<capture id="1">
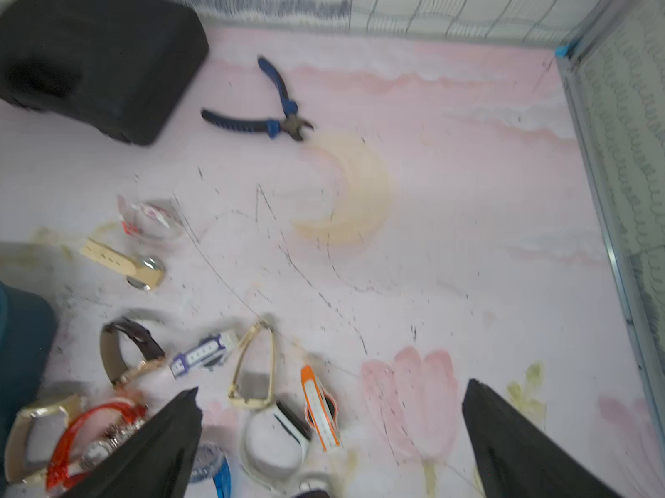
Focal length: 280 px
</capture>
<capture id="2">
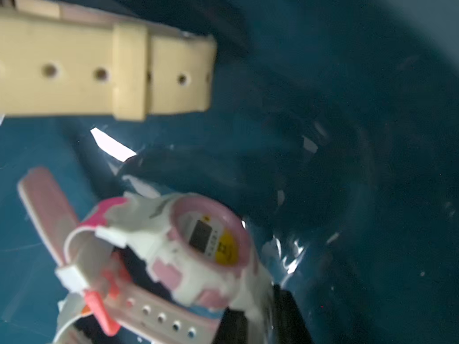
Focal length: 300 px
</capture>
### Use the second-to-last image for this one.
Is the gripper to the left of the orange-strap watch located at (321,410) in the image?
Nope.

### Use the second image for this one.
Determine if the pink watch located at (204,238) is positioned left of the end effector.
Yep.

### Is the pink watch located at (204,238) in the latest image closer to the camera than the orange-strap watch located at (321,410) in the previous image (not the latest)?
Yep.

